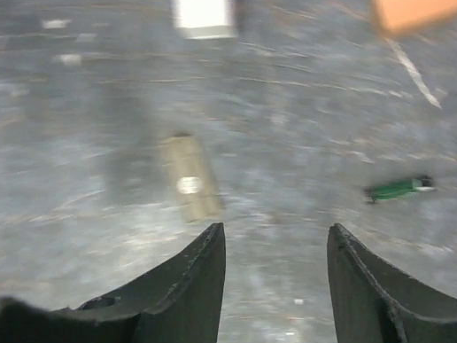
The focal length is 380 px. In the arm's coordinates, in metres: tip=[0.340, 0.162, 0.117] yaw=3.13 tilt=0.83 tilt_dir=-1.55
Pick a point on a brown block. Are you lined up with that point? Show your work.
Brown block: at (182, 154)
Where the gripper would land if it went straight down: (283, 203)
Offset right in the picture: about -0.066 m
Offset up in the picture: about 0.032 m
Picture right, in the arm's axes = (cos(yaw), sin(yaw)) = (cos(3.13), sin(3.13)) = (-1.000, 0.012)
Picture up, in the arm's axes = (-sin(yaw), cos(yaw)) = (-0.012, -1.000)
Move = offset right * picture right + offset up * picture up = -0.066 * (-1.000, 0.012) + 0.032 * (-0.012, -1.000) = (0.066, -0.033) m
Goal = tip + move = (0.340, 0.162) + (0.066, -0.033) = (0.406, 0.129) m
Length of the move = sqrt(0.066^2 + (-0.033)^2) = 0.074 m
Lined up (within 0.02 m)? 0.074 >= 0.02, so no
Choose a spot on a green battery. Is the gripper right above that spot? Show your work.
Green battery: at (400, 188)
Where the gripper would land if it went straight down: (283, 203)
Offset right in the picture: about 0.077 m
Offset up in the picture: about 0.010 m
Picture right, in the arm's axes = (cos(yaw), sin(yaw)) = (cos(3.13), sin(3.13)) = (-1.000, 0.012)
Picture up, in the arm's axes = (-sin(yaw), cos(yaw)) = (-0.012, -1.000)
Move = offset right * picture right + offset up * picture up = 0.077 * (-1.000, 0.012) + 0.010 * (-0.012, -1.000) = (-0.077, -0.009) m
Goal = tip + move = (0.340, 0.162) + (-0.077, -0.009) = (0.263, 0.153) m
Length of the move = sqrt((-0.077)^2 + (-0.009)^2) = 0.078 m
Lined up (within 0.02 m)? 0.078 >= 0.02, so no
